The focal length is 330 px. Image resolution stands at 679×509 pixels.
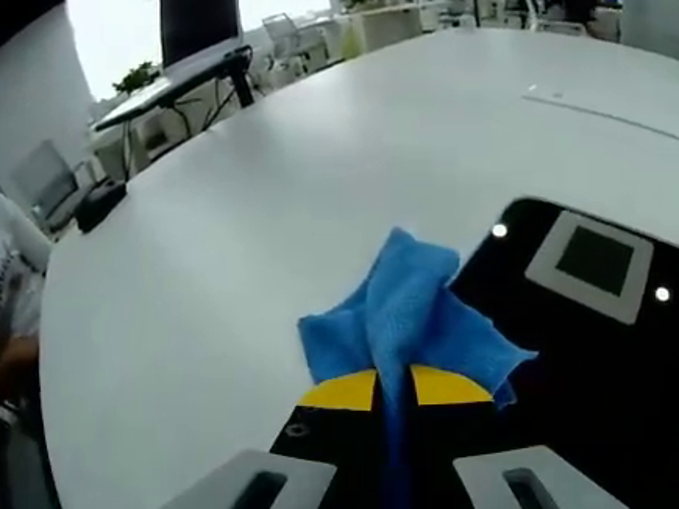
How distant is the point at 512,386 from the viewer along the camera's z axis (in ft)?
0.369

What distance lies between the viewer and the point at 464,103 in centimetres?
32.5

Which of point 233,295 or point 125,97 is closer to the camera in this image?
point 233,295

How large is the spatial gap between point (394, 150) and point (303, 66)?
392.7cm

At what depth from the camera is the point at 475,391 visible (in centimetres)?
8.5

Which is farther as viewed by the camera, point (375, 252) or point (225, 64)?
point (225, 64)

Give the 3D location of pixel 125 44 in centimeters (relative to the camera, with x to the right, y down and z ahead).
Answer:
(-272.8, -242.0, 276.8)

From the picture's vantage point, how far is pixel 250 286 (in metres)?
0.205

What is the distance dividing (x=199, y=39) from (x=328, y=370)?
0.737 m

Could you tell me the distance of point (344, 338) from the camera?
13.8 centimetres

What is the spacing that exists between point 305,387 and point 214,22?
2.267 feet

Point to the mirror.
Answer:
(670, 373)

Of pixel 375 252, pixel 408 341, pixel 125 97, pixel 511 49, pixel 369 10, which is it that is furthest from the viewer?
pixel 369 10

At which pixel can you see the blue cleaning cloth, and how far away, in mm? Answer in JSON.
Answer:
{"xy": [405, 309], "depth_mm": 122}

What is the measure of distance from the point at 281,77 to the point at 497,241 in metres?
4.168

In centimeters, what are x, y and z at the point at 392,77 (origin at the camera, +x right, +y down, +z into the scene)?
(8.0, -28.3, 46.9)

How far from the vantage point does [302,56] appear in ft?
11.265

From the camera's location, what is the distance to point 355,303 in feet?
0.513

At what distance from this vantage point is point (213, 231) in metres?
0.264
